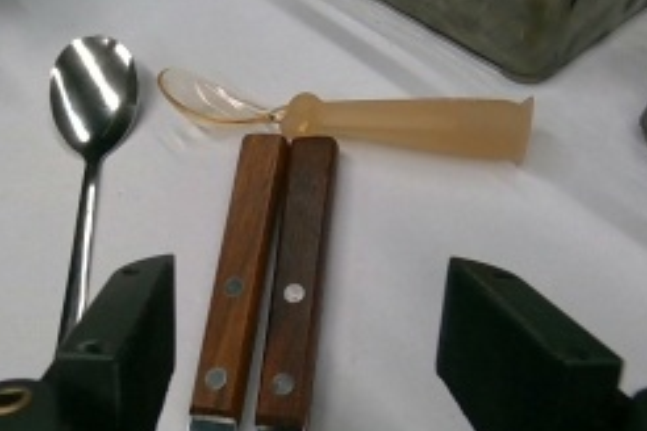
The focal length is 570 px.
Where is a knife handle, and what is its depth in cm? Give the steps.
Pixel: (261, 164)
Edges: (216, 271), (265, 280)
Span in pixels = √((265 − 216)² + (280 − 271)²) = 50 px
Actual span ≈ 1.5 cm
Distance from the camera = focal length × actual span / span in pixels = 570 × 1.5 / 50 = 17.1 cm
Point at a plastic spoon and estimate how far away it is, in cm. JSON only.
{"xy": [479, 130], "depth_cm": 17.7}
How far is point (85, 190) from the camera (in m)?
0.21
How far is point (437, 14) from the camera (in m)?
0.21
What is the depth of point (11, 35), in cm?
27.9
